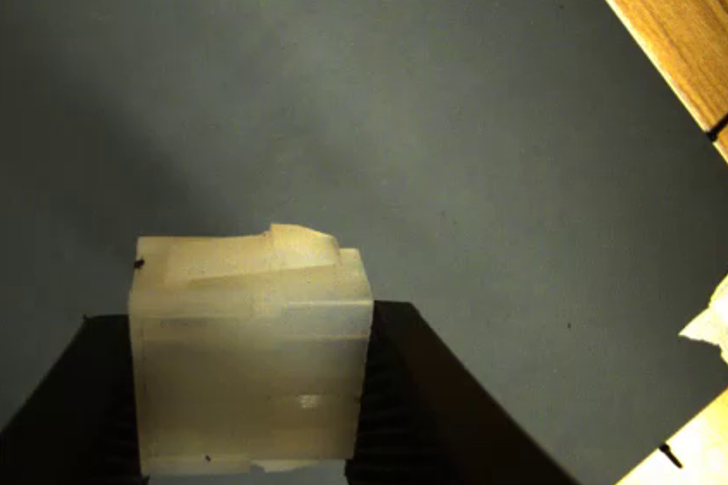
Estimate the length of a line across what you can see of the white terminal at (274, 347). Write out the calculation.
Real span ≈ 2.7 cm
Edges: (134, 355), (368, 342)
Apparent span = sqrt((368 - 134)^2 + (355 - 342)^2) = 234 px
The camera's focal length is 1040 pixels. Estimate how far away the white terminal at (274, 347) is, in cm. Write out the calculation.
Distance = focal length * real span / apparent span = 1040 * 2.7 / 234 = 12.0 cm
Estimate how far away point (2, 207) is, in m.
0.248
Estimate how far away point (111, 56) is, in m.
0.239
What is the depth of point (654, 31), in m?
0.265
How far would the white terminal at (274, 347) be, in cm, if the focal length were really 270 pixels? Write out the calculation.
Distance = focal length * real span / apparent span = 270 * 2.7 / 234 = 3.1 cm
